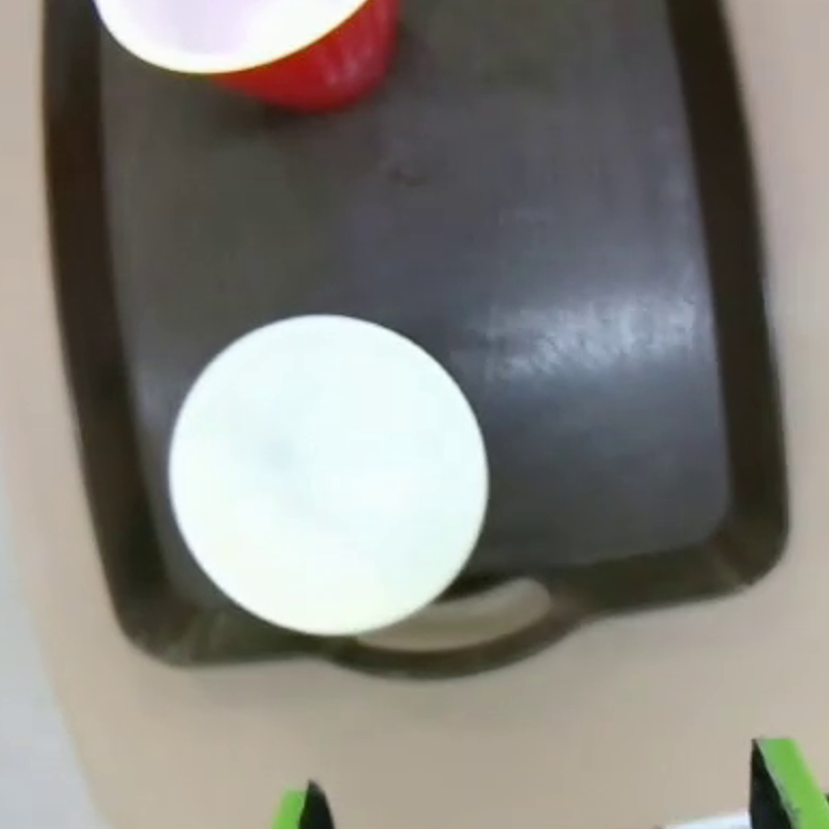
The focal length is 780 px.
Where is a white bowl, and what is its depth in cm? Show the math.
Location: (330, 478)
Endpoints: (327, 315), (327, 635)
Apparent size = 635 − 315 = 320 px
Real size ≈ 10.7 cm
Distance = focal length × real size ÷ apparent size = 780 × 10.7 ÷ 320 = 26.1 cm
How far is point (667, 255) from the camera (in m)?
0.302
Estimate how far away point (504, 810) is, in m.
0.347
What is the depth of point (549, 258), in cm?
29.6
